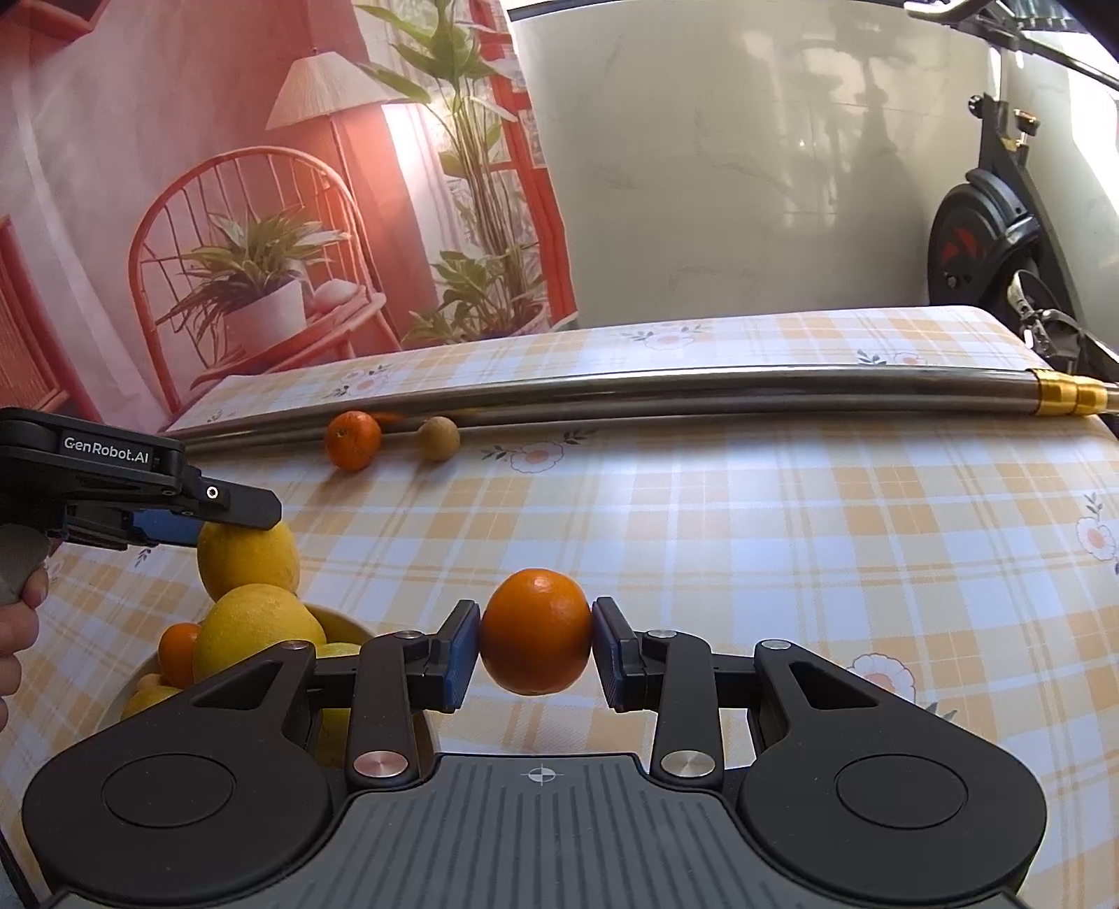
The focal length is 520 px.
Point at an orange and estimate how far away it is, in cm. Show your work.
Pixel: (536, 633)
Opposite edges: (535, 568), (535, 696)
Apparent span = 696 − 568 = 128 px
True span ≈ 3.4 cm
Distance = focal length × true span ÷ apparent span = 520 × 3.4 ÷ 128 = 13.8 cm
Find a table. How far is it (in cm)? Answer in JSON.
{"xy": [769, 545], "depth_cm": 21.1}
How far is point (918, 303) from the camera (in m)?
1.084
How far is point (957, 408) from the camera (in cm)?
23.1
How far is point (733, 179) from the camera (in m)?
1.054
